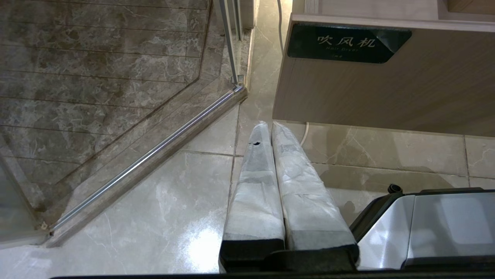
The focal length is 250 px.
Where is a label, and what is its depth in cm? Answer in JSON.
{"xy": [344, 42], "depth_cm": 22.0}
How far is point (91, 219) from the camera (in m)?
0.60
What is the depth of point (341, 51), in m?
0.23
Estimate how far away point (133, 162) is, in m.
0.60
